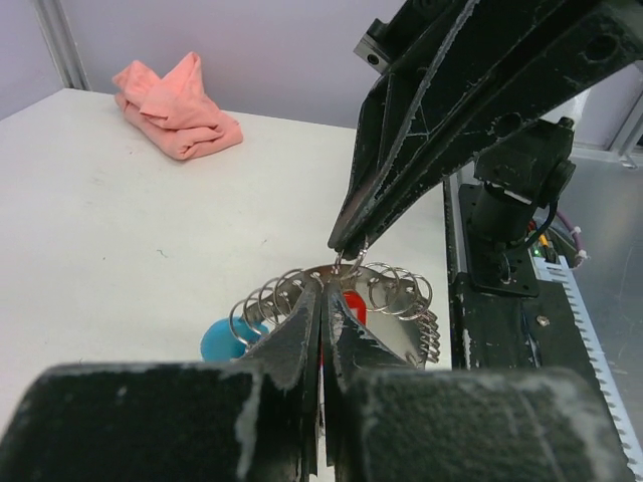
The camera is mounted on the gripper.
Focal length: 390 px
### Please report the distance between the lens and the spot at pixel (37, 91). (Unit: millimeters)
Around 699 mm

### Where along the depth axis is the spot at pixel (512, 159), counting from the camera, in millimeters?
Around 374 mm

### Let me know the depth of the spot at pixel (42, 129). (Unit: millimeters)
Around 606 mm

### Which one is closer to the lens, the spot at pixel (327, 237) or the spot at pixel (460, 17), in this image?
The spot at pixel (460, 17)

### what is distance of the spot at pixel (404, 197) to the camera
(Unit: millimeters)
Around 149 mm

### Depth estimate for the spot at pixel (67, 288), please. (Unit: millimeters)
Around 376 mm

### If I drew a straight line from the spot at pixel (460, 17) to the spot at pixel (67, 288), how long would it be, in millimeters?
Around 407 mm

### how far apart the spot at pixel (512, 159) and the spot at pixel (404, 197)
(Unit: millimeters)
Around 277 mm

